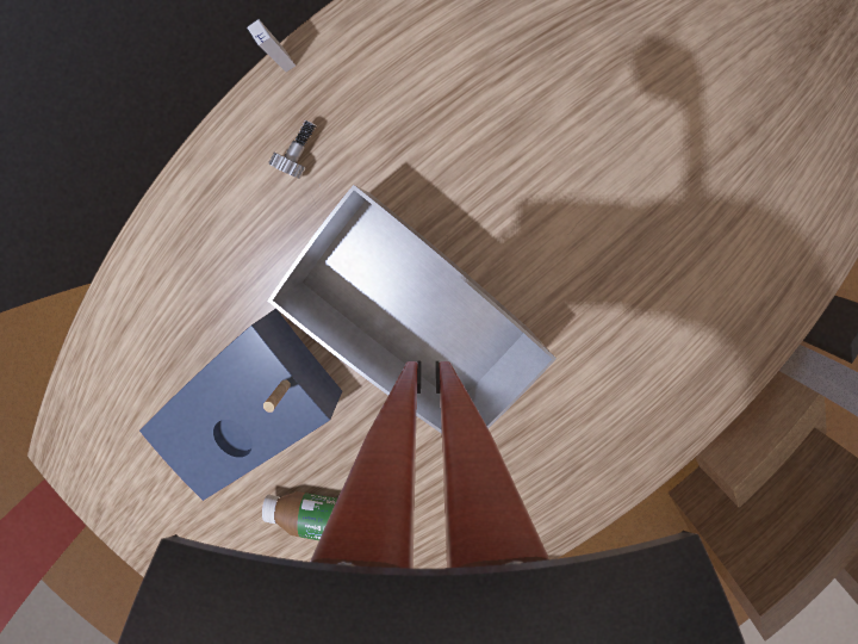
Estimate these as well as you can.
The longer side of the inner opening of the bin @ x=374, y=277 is 169 millimeters.
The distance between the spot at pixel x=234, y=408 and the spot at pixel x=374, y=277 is 157 millimeters.
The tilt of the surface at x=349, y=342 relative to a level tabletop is 90°.
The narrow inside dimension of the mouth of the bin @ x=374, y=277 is 88 millimeters.
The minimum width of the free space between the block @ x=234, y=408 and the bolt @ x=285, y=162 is 109 millimeters.
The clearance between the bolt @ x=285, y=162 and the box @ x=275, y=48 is 55 millimeters.
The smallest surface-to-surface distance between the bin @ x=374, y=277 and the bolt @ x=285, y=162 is 48 millimeters.
